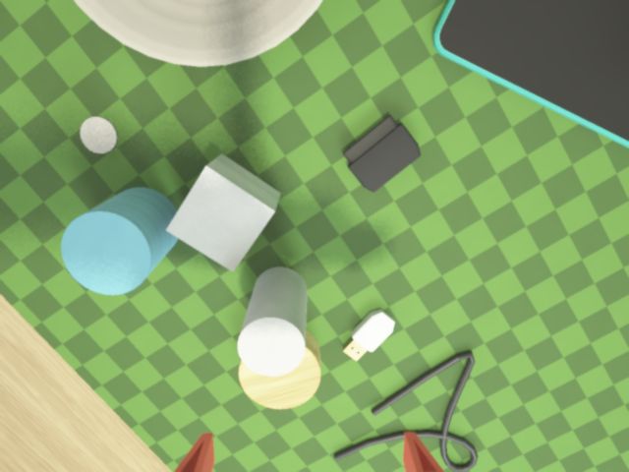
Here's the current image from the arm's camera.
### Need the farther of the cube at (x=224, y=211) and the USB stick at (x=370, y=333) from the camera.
USB stick

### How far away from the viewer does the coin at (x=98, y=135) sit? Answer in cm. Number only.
27.2

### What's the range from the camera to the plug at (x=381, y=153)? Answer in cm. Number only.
26.7

